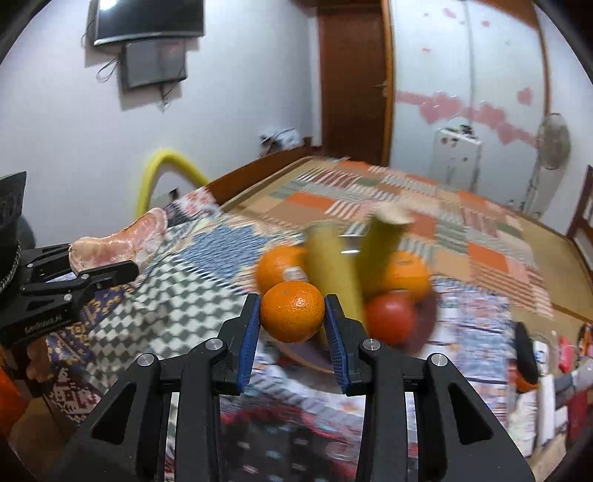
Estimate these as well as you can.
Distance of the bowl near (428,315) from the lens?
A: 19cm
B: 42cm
A
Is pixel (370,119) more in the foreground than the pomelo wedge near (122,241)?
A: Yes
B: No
B
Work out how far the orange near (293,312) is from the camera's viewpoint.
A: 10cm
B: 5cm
A
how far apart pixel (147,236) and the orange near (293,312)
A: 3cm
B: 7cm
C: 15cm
C
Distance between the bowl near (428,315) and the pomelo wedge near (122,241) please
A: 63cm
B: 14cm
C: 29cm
C
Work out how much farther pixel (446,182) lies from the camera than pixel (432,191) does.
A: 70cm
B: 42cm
B
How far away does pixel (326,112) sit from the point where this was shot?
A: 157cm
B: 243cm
B
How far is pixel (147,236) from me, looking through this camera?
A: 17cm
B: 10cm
A
